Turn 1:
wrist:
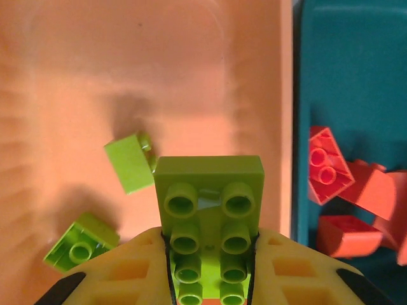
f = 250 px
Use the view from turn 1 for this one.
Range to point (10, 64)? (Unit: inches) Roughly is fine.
6
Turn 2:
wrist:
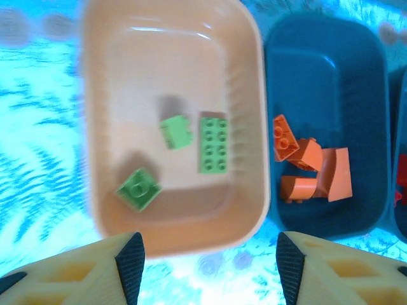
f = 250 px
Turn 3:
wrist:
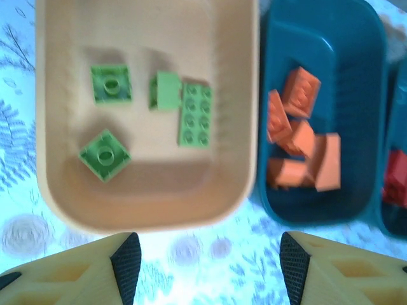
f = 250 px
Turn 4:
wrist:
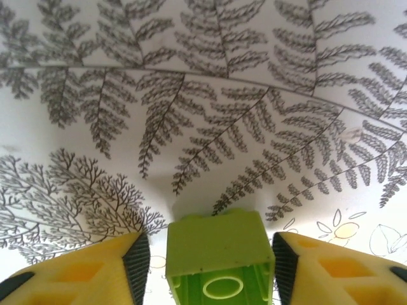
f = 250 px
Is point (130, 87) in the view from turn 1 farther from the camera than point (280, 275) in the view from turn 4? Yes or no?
yes
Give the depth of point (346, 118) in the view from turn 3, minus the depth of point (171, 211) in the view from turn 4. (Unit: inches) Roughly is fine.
9
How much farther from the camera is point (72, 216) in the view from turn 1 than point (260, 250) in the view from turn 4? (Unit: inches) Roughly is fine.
4
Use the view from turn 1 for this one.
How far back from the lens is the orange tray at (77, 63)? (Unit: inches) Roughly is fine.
6
